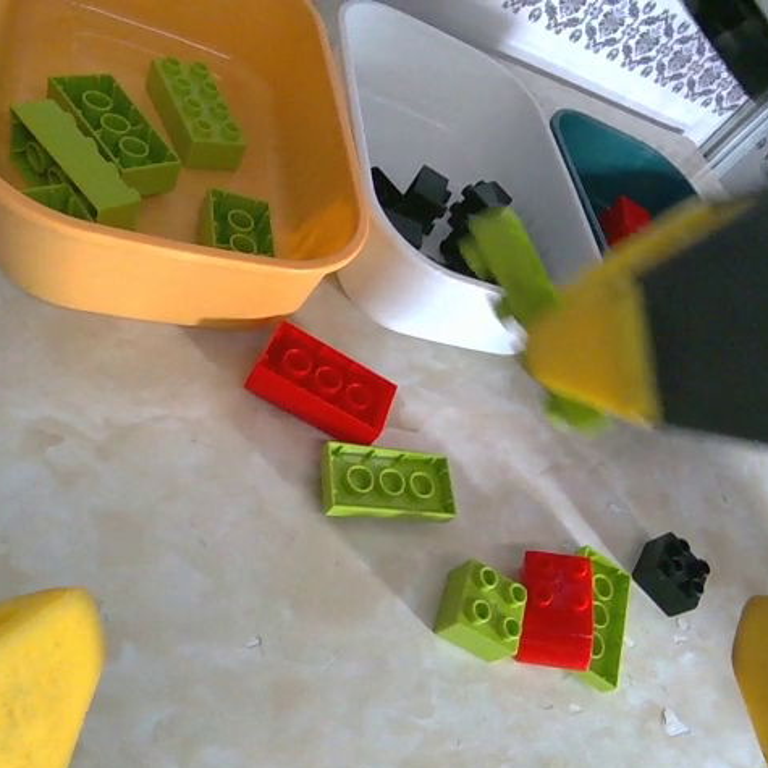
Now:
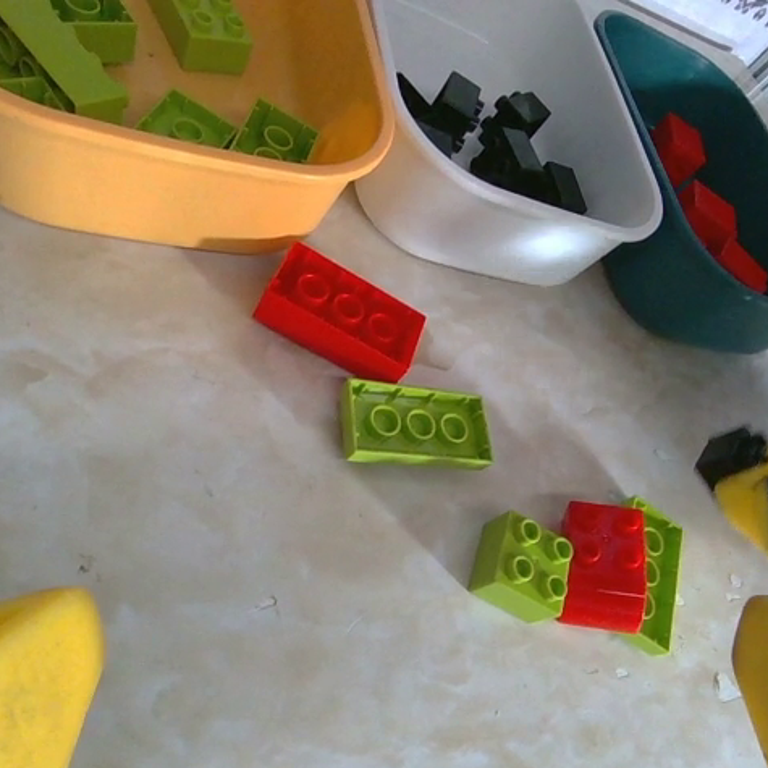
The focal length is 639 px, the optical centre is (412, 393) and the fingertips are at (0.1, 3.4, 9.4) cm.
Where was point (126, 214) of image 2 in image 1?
[134, 300]
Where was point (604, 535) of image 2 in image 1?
[556, 581]
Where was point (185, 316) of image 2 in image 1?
[184, 386]
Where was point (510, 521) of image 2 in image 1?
[471, 568]
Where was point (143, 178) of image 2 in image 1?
[151, 272]
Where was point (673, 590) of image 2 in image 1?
[621, 632]
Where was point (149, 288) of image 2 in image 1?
[153, 362]
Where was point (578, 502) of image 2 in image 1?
[533, 551]
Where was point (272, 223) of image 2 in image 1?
[261, 306]
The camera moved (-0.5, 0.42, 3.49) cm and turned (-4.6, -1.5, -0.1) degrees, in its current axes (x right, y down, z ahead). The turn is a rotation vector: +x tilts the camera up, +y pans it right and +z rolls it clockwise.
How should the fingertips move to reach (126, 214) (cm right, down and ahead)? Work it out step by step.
In image 1: (134, 300)
Lens distortion: small
Without the rotation = (134, 300) rotated by (4.6, 1.5, 0.1) degrees = (150, 248)
Parallax in y = 248 − 214 = 34 px
Pixels from centre = 248 − 393 = -145 px
Depth = (focal length × move down − pixels from centre × move ahead) / parallax = (639 × 0.42 − (-145) × 3.49) / 34 = (268.38 − (-506.05)) / 34 = 774.43 / 34 = 22.8 cm
Right of the camera = (x − centre x) × depth / focal length = (126 − 412) × 22.8 / 639 = -10.2 cm
Down from the camera = (y − centre y) × depth / focal length = (214 − 393) × 22.8 / 639 = -6.4 cm
From the fingertips = (right, down, depth) − fingertips = (-10.2, -6.4, 22.8) − (0.1, 3.4, 9.4) = (-10.3, -9.8, 13.4) cm
Between the fingers? no
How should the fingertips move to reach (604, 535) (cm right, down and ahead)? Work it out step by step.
In image 1: (556, 581)
Lens distortion: small
Without the rotation = (556, 581) rotated by (4.6, 1.5, 0.1) degrees = (570, 528)
Parallax in x = 570 − 604 = -34 px
Pixels from centre = 570 − 412 = 158 px
Depth = (focal length × move right − pixels from centre × move ahead) / parallax = (639 × (-0.5) − 158 × 3.49) / (-34) = (-319.5 − 551.42) / (-34) = -870.92 / (-34) = 25.6 cm
Right of the camera = (x − centre x) × depth / focal length = (604 − 412) × 25.6 / 639 = 7.7 cm
Down from the camera = (y − centre y) × depth / focal length = (535 − 393) × 25.6 / 639 = 5.7 cm
From the fingertips = (right, down, depth) − fingertips = (7.7, 5.7, 25.6) − (0.1, 3.4, 9.4) = (7.6, 2.3, 16.2) cm
Between the fingers? no
